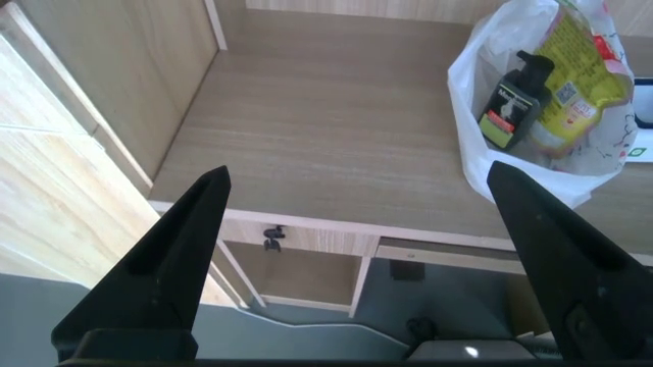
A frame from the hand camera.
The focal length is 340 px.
- Report the vector from the camera to the bottle as three numbers in cm, with axes x right, y down, z forward.
= (23.6, -11.1, 40.8)
